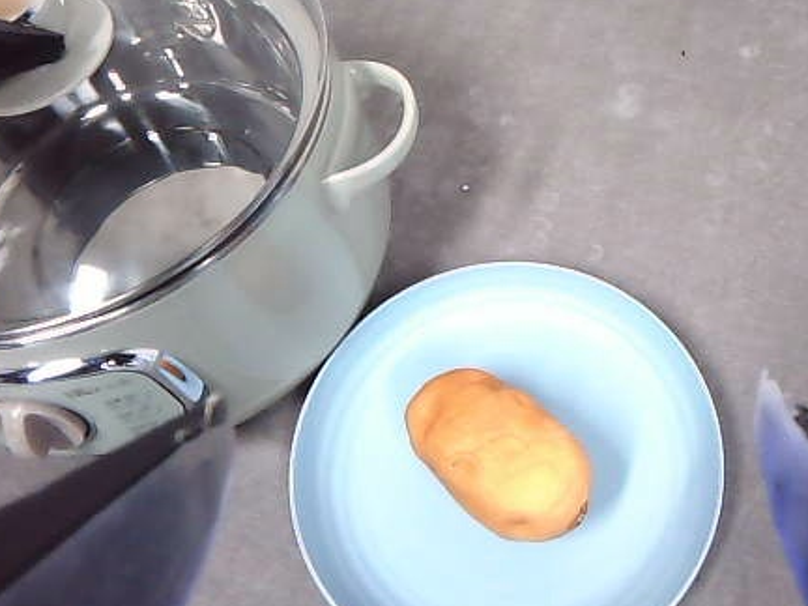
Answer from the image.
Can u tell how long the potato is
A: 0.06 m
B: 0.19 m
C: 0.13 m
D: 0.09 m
D: 0.09 m
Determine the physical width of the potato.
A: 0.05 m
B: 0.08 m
A: 0.05 m
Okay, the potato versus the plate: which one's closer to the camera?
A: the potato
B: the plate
A: the potato
